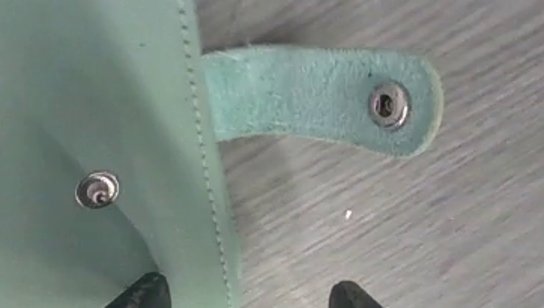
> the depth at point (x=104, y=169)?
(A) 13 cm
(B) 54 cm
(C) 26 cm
(A) 13 cm
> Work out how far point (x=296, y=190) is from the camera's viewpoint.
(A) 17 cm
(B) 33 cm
(A) 17 cm
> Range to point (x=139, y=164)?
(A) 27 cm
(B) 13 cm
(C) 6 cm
(B) 13 cm
